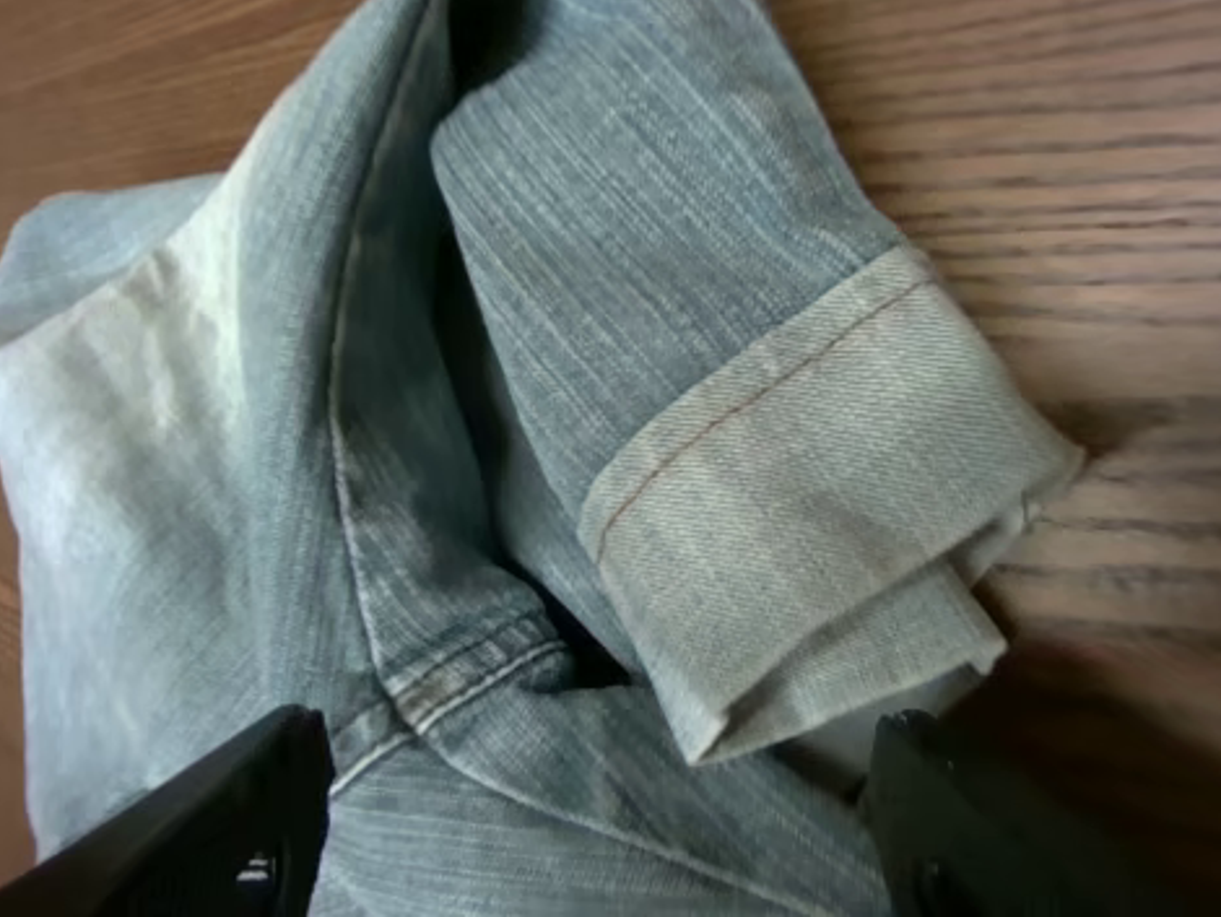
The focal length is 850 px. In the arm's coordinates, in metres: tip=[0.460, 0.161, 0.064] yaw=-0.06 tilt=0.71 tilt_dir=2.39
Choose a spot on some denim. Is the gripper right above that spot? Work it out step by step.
Denim: at (505, 266)
Going straight down, the gripper lands at: (714, 691)
Error right in the picture: about -0.038 m
Error up in the picture: about 0.065 m
Picture right, in the arm's axes = (cos(yaw), sin(yaw)) = (cos(-0.06), sin(-0.06)) = (0.998, -0.060)
Picture up, in the arm's axes = (-sin(yaw), cos(yaw)) = (0.060, 0.998)
Move = error right * picture right + error up * picture up = -0.038 * (0.998, -0.060) + 0.065 * (0.060, 0.998) = (-0.034, 0.067) m
Goal = tip + move = (0.460, 0.161) + (-0.034, 0.067) = (0.426, 0.228) m
Length of the move = sqrt((-0.034)^2 + 0.067^2) = 0.075 m
Lined up (within 0.02 m)? 0.075 >= 0.02, so no
